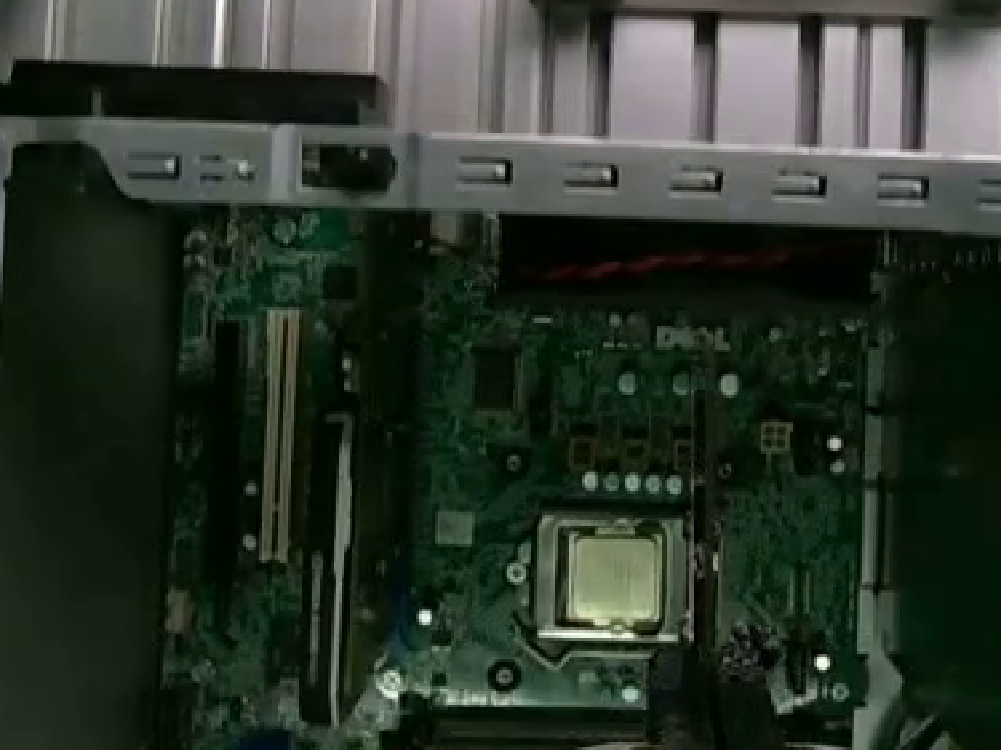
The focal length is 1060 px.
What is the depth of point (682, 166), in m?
0.222
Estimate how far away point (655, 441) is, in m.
0.376
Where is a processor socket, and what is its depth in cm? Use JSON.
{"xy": [609, 569], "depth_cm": 36.9}
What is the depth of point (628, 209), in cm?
22.2
